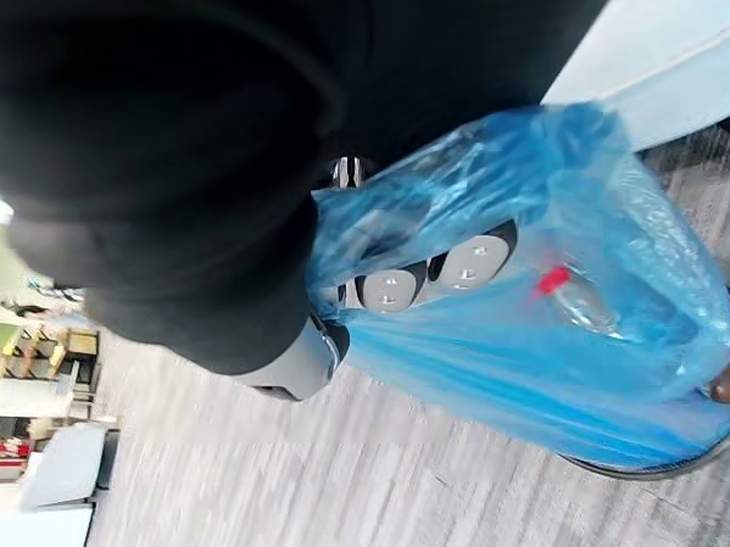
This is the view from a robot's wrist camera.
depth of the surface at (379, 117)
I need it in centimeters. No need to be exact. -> Maybe 7 centimeters.
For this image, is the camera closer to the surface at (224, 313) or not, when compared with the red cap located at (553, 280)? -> yes
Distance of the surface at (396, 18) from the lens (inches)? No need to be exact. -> Roughly 2 inches from the viewpoint.
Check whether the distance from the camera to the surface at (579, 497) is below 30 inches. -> yes
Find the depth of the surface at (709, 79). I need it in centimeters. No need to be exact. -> About 32 centimeters.
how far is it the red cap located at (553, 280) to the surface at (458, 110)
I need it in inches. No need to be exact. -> Looks like 4 inches.
